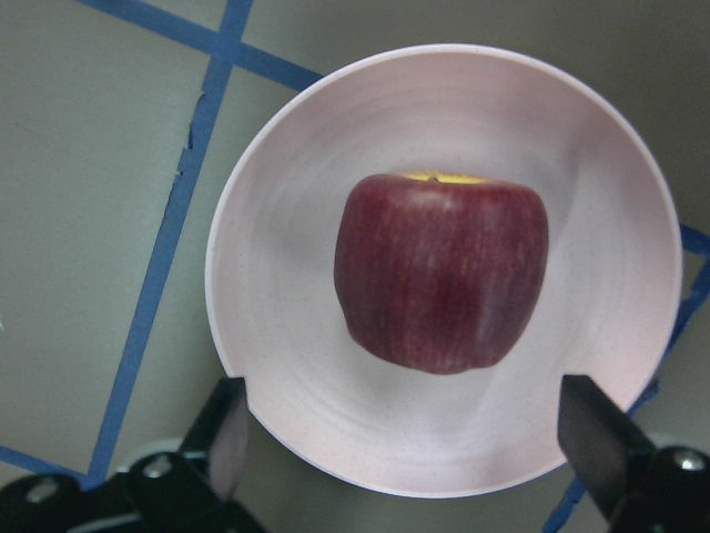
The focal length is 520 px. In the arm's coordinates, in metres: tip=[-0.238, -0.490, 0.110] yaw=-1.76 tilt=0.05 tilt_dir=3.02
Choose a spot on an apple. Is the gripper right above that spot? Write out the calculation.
Apple: at (442, 252)
Spot straight below the gripper: (399, 372)
Offset right in the picture ≈ 0.012 m
Offset up in the picture ≈ 0.041 m
Picture right, in the arm's axes = (cos(yaw), sin(yaw)) = (cos(-1.76), sin(-1.76)) = (-0.188, -0.982)
Picture up, in the arm's axes = (-sin(yaw), cos(yaw)) = (0.982, -0.188)
Move = offset right * picture right + offset up * picture up = 0.012 * (-0.188, -0.982) + 0.041 * (0.982, -0.188) = (0.038, -0.019) m
New position = tip + move = (-0.238, -0.490) + (0.038, -0.019) = (-0.200, -0.509) m
Length of the move = sqrt(0.038^2 + (-0.019)^2) = 0.042 m
Lined up (within 0.02 m)? 0.042 >= 0.02, so no
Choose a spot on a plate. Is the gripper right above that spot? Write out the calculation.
Plate: at (455, 108)
Spot straight below the gripper: (399, 372)
Offset right in the picture ≈ 0.027 m
Offset up in the picture ≈ 0.085 m
Picture right, in the arm's axes = (cos(yaw), sin(yaw)) = (cos(-1.76), sin(-1.76)) = (-0.188, -0.982)
Picture up, in the arm's axes = (-sin(yaw), cos(yaw)) = (0.982, -0.188)
Move = offset right * picture right + offset up * picture up = 0.027 * (-0.188, -0.982) + 0.085 * (0.982, -0.188) = (0.078, -0.042) m
New position = tip + move = (-0.238, -0.490) + (0.078, -0.042) = (-0.160, -0.532) m
Length of the move = sqrt(0.078^2 + (-0.042)^2) = 0.089 m
Lined up (within 0.02 m)? 0.089 >= 0.02, so no
